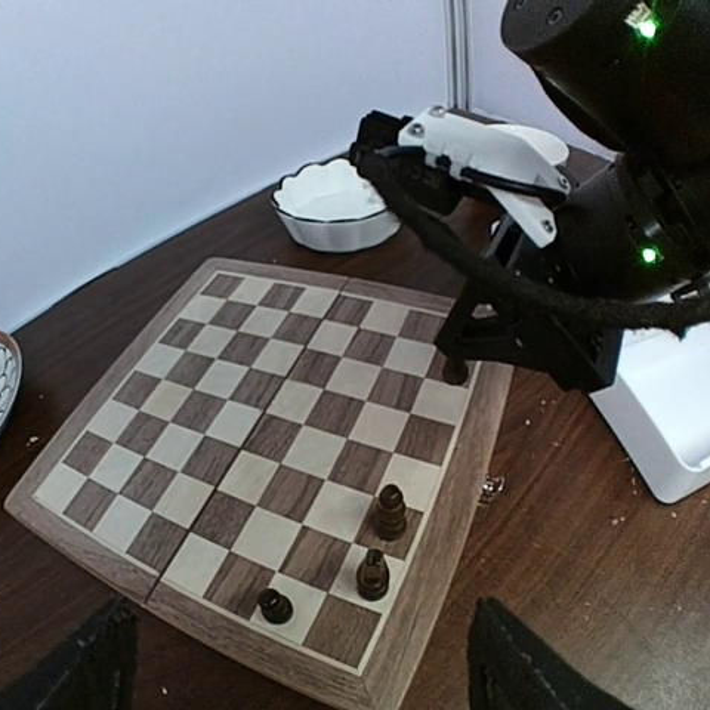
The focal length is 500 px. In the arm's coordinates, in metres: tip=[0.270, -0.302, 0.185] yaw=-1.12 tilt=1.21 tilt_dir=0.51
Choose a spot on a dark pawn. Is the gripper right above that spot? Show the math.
Dark pawn: pixel (372, 570)
Spot straight below the gripper: (354, 708)
Offset right in the image ≈ 0.014 m
Offset up in the image ≈ 0.056 m
Image right, in the arm's axes = (cos(yaw), sin(yaw)) = (cos(-1.12), sin(-1.12)) = (0.436, -0.900)
Image up, in the arm's axes = (-sin(yaw), cos(yaw)) = (0.900, 0.436)
Move = offset right × image right + offset up × image up = 0.014 × (0.436, -0.900) + 0.056 × (0.900, 0.436) = (0.057, 0.012) m
New position = tip + move = (0.270, -0.302) + (0.057, 0.012) = (0.327, -0.290) m
Distance to move = √(0.057² + 0.012²) = 0.058 m
Lined up (within 0.02 m)? 0.058 ≥ 0.02, so no
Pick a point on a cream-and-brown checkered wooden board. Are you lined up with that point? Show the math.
Cream-and-brown checkered wooden board: pixel (215, 477)
Spot straight below the gripper: (354, 708)
Offset right in the image ≈ -0.076 m
Offset up in the image ≈ 0.133 m
Image right, in the arm's axes = (cos(yaw), sin(yaw)) = (cos(-1.12), sin(-1.12)) = (0.436, -0.900)
Image up, in the arm's axes = (-sin(yaw), cos(yaw)) = (0.900, 0.436)
Move = offset right × image right + offset up × image up = -0.076 × (0.436, -0.900) + 0.133 × (0.900, 0.436) = (0.087, 0.126) m
New position = tip + move = (0.270, -0.302) + (0.087, 0.126) = (0.357, -0.176) m
Distance to move = √(0.087² + 0.126²) = 0.153 m
Lined up (within 0.02 m)? 0.153 ≥ 0.02, so no
